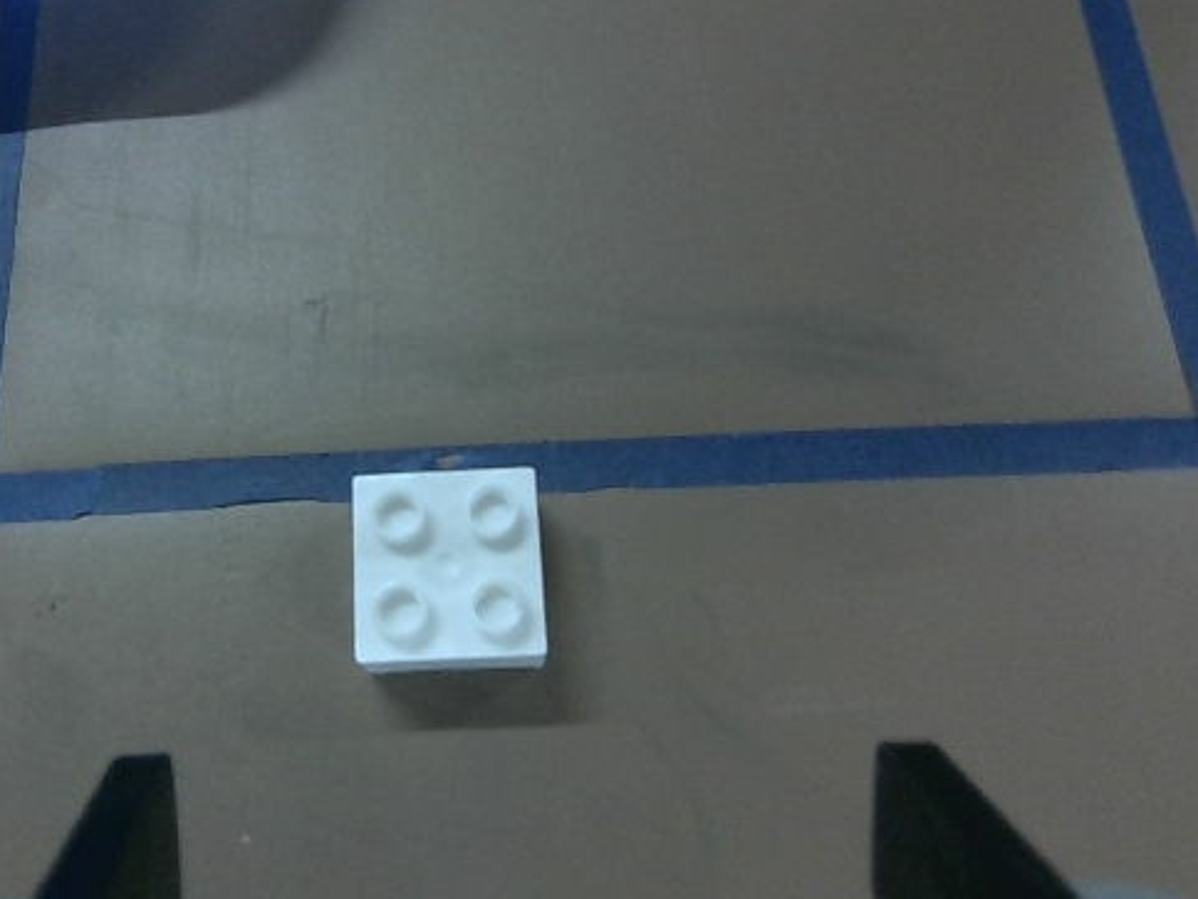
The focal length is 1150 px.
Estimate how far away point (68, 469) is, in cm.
22.6
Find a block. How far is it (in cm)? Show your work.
Position in the image: (446, 563)
Opposite edges: (445, 473), (451, 668)
Span in the image = √((451 − 445)² + (668 − 473)²) = 195 px
Physical span ≈ 3.3 cm
Distance = focal length × physical span ÷ span in the image = 1150 × 3.3 ÷ 195 = 19.5 cm
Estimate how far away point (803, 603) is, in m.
0.211
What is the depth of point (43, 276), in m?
0.240
